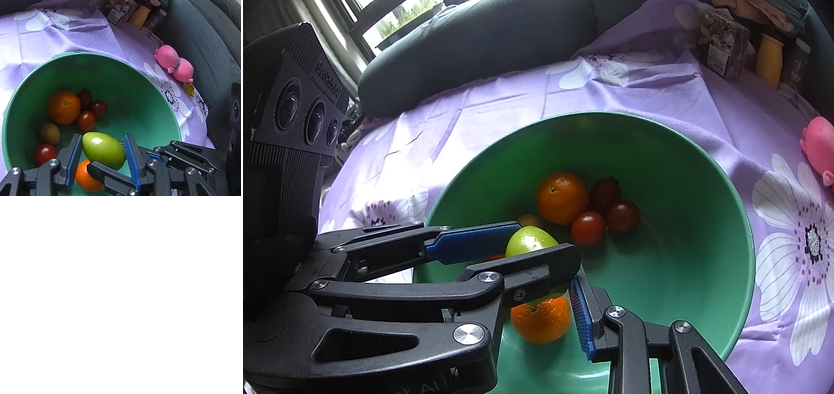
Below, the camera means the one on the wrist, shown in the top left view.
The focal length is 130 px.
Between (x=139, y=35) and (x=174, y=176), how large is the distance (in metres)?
0.518

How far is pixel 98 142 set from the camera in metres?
0.103

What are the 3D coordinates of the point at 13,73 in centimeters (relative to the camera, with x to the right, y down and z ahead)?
(-16.4, -4.2, 15.1)

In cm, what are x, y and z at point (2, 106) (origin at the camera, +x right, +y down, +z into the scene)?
(-14.2, 0.9, 11.1)

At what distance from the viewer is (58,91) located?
152 mm

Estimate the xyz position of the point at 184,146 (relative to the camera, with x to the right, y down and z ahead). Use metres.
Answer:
(0.075, 0.053, 0.130)

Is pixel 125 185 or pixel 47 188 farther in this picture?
pixel 125 185

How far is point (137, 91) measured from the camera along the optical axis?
198mm

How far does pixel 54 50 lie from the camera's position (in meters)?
0.213

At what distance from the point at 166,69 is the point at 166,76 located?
25 mm

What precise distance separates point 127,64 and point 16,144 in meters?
0.163

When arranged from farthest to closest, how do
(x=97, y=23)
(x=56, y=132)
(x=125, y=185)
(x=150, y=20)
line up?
(x=150, y=20) > (x=97, y=23) > (x=56, y=132) > (x=125, y=185)

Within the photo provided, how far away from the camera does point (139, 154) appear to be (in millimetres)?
87

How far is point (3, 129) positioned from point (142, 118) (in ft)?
0.616

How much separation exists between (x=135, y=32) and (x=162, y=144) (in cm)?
45.7

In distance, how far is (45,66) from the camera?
0.118 meters

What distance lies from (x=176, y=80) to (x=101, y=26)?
1.106ft

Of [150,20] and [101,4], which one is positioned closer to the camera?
[101,4]

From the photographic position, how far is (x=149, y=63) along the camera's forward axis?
16.01 inches

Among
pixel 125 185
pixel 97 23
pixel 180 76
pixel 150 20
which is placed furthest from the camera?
pixel 150 20

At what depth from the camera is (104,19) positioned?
33.8 cm

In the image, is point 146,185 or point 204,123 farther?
point 204,123

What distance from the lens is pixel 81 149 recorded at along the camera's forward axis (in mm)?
104
